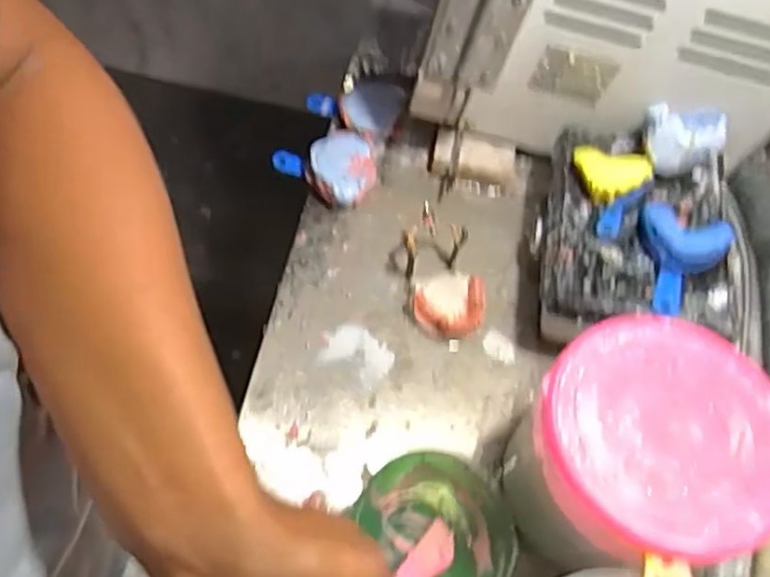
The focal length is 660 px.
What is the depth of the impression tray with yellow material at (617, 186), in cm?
60.3
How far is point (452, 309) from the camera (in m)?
0.622
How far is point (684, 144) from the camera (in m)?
0.587
